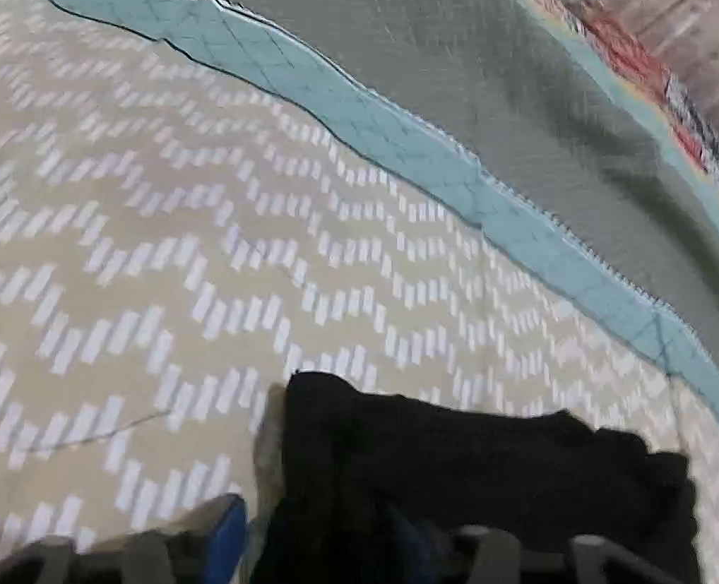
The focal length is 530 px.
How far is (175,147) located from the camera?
0.711 ft

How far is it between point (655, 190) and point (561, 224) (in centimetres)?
20.6

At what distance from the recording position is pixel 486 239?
331mm

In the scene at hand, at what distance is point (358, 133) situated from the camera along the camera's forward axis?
316 millimetres

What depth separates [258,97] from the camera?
0.910 ft

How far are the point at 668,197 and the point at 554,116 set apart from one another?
168 mm

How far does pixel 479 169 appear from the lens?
382 millimetres

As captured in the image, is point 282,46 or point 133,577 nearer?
point 133,577

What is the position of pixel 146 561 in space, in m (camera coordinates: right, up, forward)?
(-0.037, -0.046, 0.077)

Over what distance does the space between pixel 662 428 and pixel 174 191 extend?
0.36 meters

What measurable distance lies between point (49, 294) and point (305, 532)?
0.361 ft

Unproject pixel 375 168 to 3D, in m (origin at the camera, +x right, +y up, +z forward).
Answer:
(0.010, 0.073, 0.305)

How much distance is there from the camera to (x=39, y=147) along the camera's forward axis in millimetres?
178

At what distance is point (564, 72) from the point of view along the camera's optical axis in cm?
48.3

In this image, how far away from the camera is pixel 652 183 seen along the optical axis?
51.7 cm

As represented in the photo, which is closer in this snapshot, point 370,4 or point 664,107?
point 370,4

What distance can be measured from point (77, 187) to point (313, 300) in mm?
105

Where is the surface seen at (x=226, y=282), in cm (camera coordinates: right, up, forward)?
(-4.9, 0.4, 19.1)

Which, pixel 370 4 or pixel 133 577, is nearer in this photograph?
pixel 133 577

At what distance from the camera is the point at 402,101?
1.238 feet

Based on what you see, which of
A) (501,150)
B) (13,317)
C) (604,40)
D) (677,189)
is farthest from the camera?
(604,40)

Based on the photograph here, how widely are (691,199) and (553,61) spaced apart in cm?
23.7

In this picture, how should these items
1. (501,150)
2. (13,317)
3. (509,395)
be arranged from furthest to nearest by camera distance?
(501,150)
(509,395)
(13,317)
